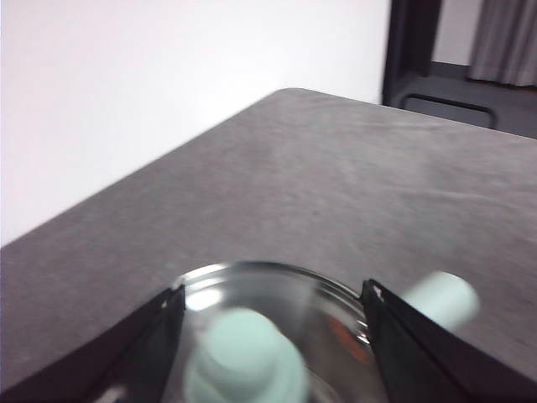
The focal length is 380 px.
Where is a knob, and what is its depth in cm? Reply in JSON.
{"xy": [243, 358], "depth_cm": 14.4}
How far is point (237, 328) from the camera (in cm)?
15.1
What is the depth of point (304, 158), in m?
0.608
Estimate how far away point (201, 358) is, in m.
0.152
